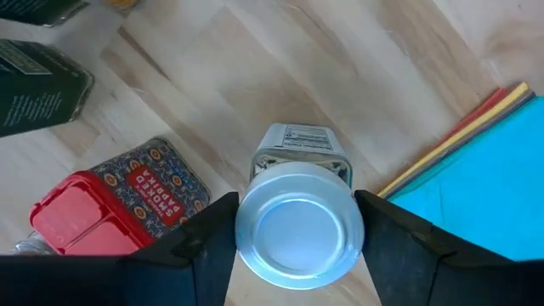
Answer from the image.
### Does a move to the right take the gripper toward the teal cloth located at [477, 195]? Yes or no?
Yes.

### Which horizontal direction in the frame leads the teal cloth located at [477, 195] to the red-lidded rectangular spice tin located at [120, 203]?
Left.

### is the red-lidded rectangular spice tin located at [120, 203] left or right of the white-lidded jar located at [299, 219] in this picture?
Left.

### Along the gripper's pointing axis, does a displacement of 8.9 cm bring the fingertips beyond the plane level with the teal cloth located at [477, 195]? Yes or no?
Yes.

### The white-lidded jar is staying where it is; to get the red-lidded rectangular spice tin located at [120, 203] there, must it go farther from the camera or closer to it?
Closer.

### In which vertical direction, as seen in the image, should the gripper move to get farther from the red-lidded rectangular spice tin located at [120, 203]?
Up.

